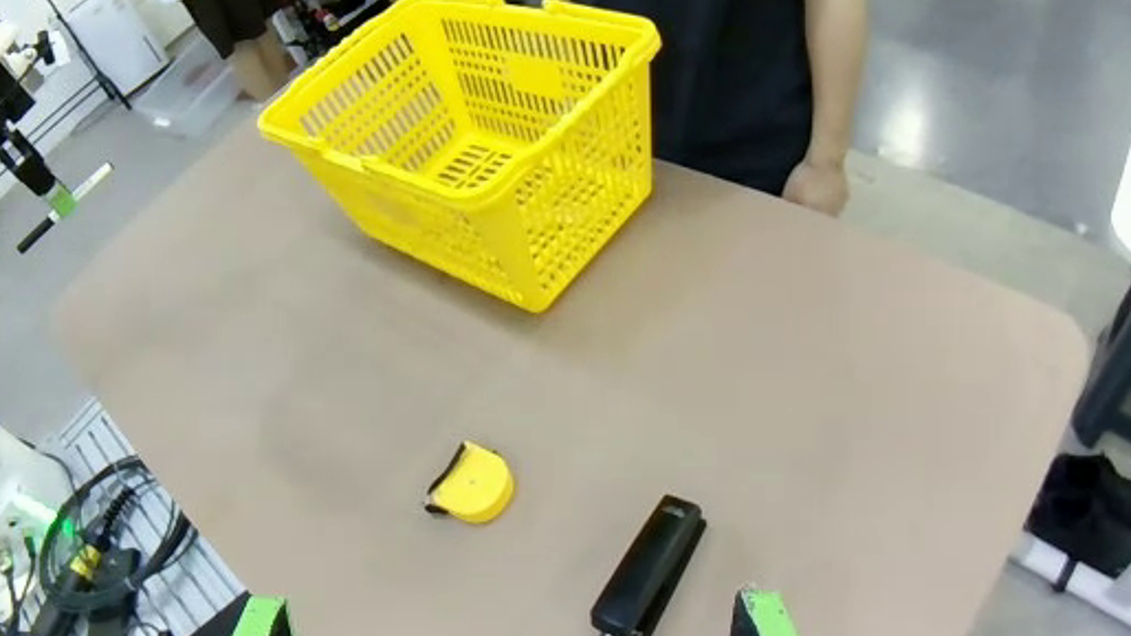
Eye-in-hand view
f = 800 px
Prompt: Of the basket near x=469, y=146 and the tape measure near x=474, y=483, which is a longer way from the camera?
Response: basket

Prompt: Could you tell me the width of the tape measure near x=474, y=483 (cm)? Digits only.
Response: 6.1

